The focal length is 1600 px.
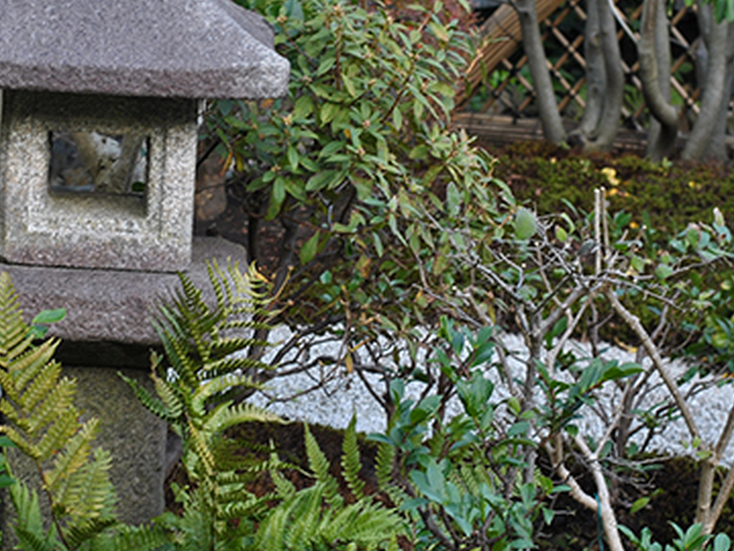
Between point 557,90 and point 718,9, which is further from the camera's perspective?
point 557,90

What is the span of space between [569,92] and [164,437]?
4973mm

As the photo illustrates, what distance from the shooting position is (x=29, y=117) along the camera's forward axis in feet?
10.2

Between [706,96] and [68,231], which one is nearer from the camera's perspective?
[68,231]

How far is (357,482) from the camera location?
3041 mm

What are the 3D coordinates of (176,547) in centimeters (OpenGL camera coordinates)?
(-35, -50, -288)

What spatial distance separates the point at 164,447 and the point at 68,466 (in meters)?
0.54

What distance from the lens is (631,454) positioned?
12.3ft

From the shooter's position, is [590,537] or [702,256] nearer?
[702,256]

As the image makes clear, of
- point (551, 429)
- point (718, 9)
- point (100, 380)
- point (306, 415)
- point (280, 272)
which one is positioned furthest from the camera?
point (718, 9)

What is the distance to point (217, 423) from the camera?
2953 millimetres

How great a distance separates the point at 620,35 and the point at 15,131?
5764 mm

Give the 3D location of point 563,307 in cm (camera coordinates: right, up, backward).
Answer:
(36, -6, -302)

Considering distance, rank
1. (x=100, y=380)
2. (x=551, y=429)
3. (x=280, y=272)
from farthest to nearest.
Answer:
(x=280, y=272)
(x=100, y=380)
(x=551, y=429)

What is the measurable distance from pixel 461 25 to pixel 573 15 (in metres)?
1.62

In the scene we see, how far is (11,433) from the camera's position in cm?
294

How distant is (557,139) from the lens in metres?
7.63

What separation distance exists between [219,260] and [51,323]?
0.49m

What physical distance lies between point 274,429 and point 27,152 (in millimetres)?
1614

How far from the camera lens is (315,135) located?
3.62 metres

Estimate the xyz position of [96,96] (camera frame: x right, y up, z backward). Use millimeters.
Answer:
(-528, 350, -3106)

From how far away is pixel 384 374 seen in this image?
12.4ft

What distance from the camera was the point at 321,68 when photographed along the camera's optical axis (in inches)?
141
